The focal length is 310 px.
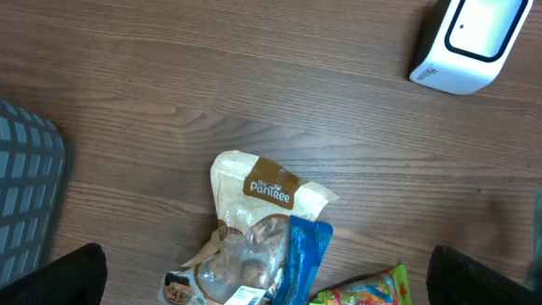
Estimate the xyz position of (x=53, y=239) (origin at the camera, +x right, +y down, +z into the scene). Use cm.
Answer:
(-28.8, 11.6, 39.1)

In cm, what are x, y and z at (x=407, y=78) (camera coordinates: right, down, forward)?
(19.2, -10.4, 43.2)

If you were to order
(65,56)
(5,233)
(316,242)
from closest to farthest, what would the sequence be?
1. (5,233)
2. (316,242)
3. (65,56)

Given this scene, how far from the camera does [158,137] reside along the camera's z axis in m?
0.408

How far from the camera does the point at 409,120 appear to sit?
0.427m

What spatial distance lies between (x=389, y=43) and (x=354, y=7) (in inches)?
2.82

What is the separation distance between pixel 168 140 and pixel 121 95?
90mm

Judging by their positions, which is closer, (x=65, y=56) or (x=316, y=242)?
(x=316, y=242)

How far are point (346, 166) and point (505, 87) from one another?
0.838 feet

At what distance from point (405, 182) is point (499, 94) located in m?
0.187

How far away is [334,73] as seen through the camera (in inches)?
16.81

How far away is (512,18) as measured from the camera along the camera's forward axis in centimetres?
35.9

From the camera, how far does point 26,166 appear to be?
0.949 ft

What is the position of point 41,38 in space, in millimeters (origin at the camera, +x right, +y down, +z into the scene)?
(-318, -158, 410)

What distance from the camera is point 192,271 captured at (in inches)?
12.91

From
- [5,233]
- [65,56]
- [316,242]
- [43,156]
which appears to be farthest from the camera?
[65,56]

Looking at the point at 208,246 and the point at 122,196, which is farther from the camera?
the point at 122,196

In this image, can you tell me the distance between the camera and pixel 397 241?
0.414m

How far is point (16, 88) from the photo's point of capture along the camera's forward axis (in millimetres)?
403

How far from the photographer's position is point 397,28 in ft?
1.432

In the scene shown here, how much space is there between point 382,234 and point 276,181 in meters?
0.164

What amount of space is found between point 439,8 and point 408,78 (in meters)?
0.091
